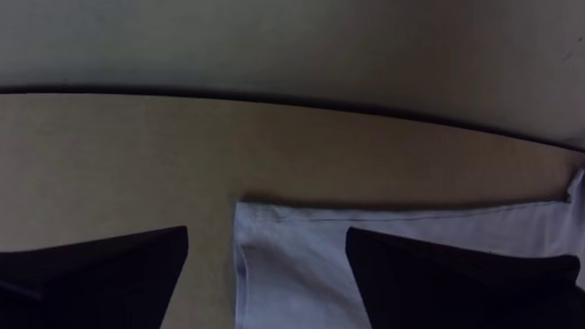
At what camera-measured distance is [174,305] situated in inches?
6.48

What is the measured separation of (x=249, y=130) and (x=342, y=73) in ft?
0.279

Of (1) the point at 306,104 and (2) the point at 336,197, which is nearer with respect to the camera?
(2) the point at 336,197

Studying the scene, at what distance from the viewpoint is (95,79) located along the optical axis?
210 millimetres

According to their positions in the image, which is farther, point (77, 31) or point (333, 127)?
point (333, 127)

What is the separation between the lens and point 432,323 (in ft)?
0.202

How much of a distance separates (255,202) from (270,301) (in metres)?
0.065

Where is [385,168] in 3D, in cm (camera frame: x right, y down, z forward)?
(7.2, 0.3, 23.5)

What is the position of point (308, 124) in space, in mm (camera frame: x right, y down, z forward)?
(12, -29, 231)

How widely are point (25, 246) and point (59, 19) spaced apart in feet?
0.515

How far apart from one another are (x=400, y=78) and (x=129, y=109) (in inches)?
8.32

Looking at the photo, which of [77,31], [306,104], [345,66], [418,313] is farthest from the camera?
[306,104]

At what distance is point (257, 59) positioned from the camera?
214 mm

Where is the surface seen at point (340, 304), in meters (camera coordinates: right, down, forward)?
(0.033, 0.092, 0.190)

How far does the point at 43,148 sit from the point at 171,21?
130mm

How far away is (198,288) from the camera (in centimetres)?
17.2

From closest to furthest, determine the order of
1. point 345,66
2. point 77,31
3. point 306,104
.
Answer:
point 77,31 < point 345,66 < point 306,104

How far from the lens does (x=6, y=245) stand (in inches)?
5.55

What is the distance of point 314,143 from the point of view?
22.6cm

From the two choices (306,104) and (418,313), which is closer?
(418,313)

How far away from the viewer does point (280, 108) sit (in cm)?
22.9

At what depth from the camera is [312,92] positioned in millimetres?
252

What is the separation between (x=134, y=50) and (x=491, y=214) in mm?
339
